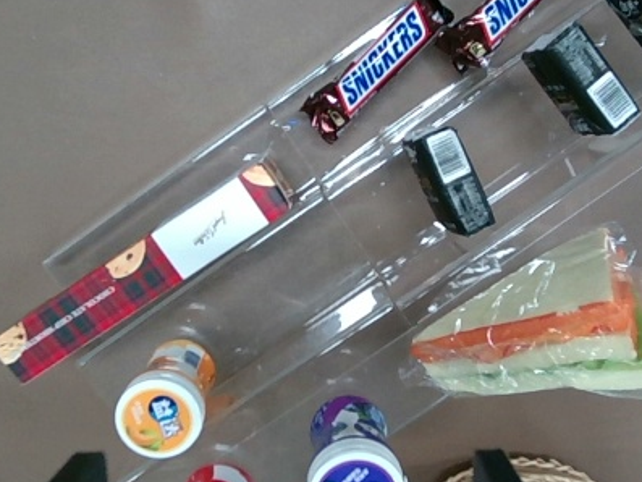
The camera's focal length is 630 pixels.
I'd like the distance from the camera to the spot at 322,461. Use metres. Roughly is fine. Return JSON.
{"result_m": 0.34}
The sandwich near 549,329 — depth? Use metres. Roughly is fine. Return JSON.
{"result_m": 0.34}
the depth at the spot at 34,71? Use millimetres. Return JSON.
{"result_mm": 526}
